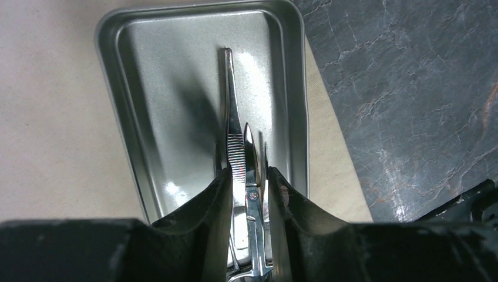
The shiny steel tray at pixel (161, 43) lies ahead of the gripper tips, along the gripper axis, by 3.9 centimetres.
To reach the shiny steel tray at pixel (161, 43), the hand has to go left.
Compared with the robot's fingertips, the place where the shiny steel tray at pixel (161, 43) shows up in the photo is higher.
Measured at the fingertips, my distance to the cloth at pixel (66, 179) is 10.1 centimetres.
